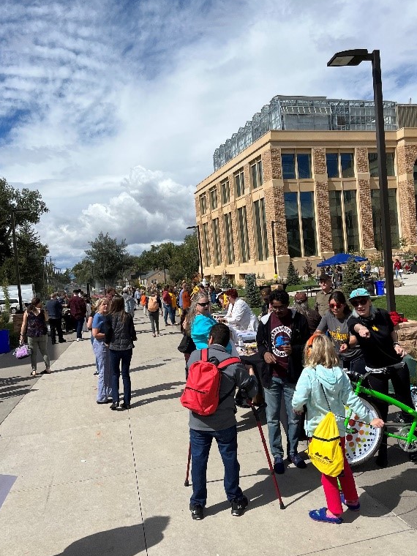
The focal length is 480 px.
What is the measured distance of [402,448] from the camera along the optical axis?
16.3ft

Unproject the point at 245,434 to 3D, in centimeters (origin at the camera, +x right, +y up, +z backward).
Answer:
(48, -203, -626)

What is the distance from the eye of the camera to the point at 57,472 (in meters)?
5.40

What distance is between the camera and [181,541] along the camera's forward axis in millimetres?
3743

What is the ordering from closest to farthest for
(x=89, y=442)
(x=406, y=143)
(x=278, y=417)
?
(x=278, y=417)
(x=89, y=442)
(x=406, y=143)

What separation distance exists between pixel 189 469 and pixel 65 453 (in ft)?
5.91

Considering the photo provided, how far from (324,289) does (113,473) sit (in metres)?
4.36

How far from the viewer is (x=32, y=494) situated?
16.0 feet

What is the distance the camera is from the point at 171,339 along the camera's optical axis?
54.2ft

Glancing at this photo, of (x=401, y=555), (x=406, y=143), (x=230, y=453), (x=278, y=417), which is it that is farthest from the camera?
(x=406, y=143)

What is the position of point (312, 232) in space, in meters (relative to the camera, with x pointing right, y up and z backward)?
(10.77, 4.72, -50.06)

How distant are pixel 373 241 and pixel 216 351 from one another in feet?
167

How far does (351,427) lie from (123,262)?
6315 centimetres

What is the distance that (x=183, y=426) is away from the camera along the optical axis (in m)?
6.72

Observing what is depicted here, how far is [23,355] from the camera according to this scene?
11280mm

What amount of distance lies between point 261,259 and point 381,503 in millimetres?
49428

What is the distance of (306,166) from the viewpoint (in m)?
50.0

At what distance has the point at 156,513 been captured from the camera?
13.9 feet

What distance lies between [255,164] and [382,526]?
51.4 metres

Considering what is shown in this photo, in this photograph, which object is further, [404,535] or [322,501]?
[322,501]

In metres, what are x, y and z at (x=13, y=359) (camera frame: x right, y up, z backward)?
(-5.99, -2.51, -14.79)

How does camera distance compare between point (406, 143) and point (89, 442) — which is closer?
point (89, 442)

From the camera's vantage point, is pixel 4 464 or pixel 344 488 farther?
pixel 4 464
